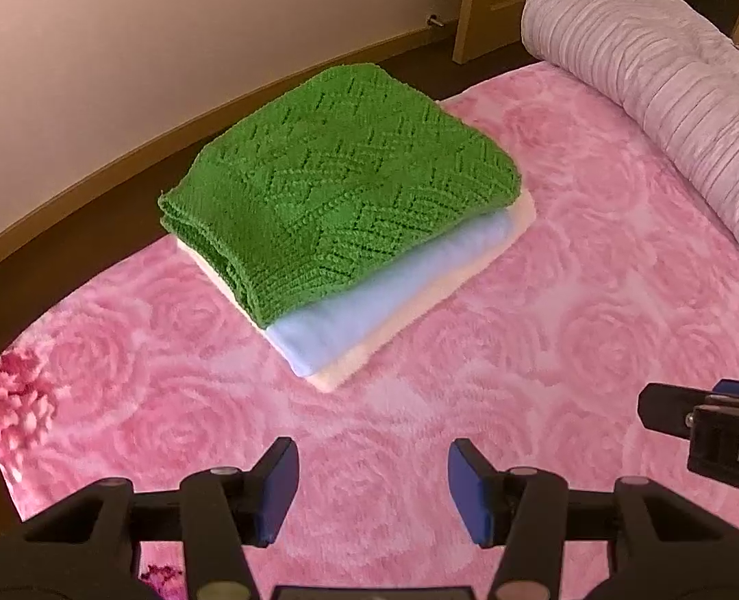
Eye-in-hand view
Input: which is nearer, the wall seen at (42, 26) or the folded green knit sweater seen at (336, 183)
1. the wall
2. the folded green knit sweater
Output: 2
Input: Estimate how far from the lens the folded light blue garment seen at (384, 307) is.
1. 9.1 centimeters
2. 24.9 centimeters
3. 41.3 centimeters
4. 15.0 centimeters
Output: 3
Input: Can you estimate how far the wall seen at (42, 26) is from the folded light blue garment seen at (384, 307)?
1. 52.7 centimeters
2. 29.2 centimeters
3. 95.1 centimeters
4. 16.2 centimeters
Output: 3
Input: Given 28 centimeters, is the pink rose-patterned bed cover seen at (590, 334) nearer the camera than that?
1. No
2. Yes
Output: 1
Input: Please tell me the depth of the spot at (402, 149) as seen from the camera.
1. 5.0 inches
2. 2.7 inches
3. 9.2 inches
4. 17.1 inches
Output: 4
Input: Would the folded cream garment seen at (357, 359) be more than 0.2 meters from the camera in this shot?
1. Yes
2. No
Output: 1
